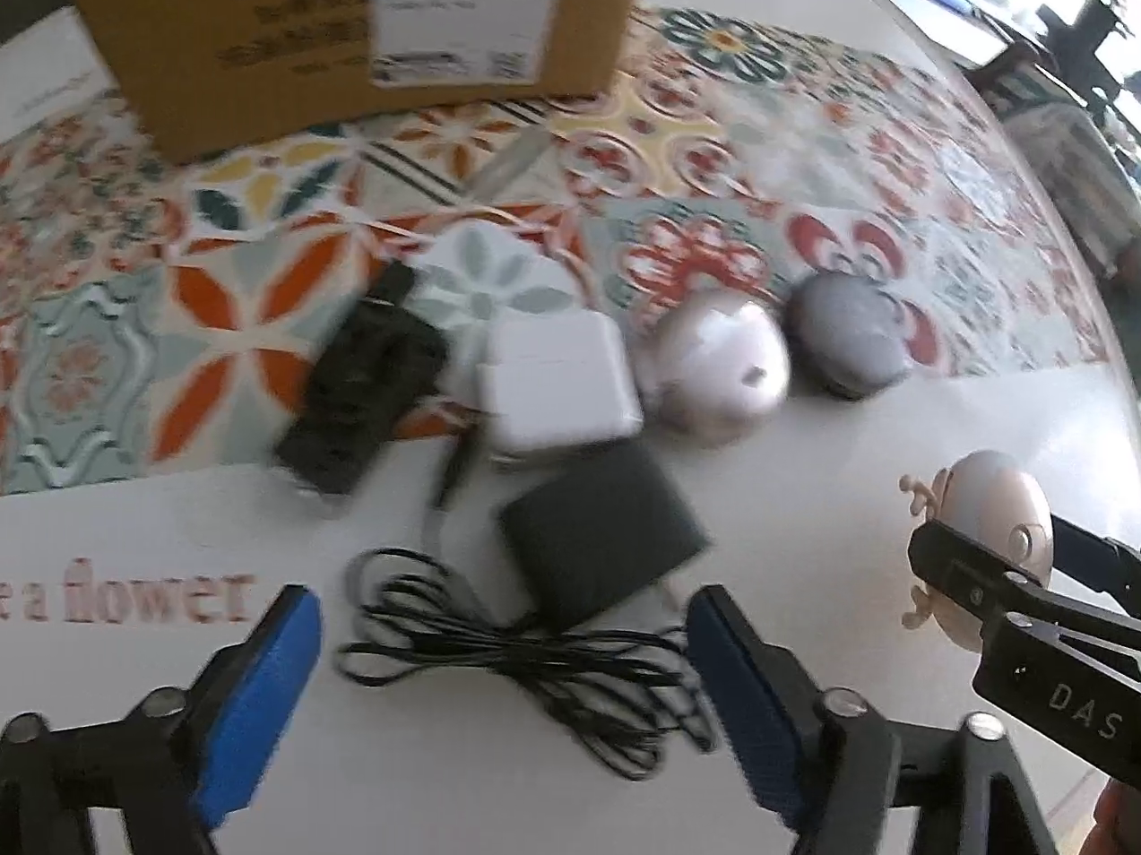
Query: how far and which way, in camera directions (left/right, up/down, forward/back), is the grey round case at x=851, y=341 from the black clip mount at x=367, y=394? In inches, please. Roughly is fine.
Result: right: 7 inches, up: 1 inch, forward: 0 inches
Query: What should the robot do to move the grey round case at x=851, y=341 to where the silver oval case at x=725, y=367 is? Give the distances along the camera's left/right, up/down and forward/back. In inches, please. Roughly is fine.
Result: left: 2 inches, down: 1 inch, back: 0 inches
Query: Given that the grey round case at x=851, y=341 won't move, must the black adapter go left or right to reach it?
Result: right
Query: From the viewpoint of the camera, is the white charger to the right or left of the black clip mount?
Result: right
Query: The black adapter doesn't move. Which direction in the frame, up or down, does the black clip mount have to travel to reach it?
Result: down
Query: With the gripper camera view in mind, would the white charger be narrower than 3 inches? (yes/no)
Result: yes
Query: Is the black adapter down or up from the white charger, going by the image?
Result: down
Query: is a 1 inch opening between the fingers wide enough for the black adapter? (yes/no)
Result: no
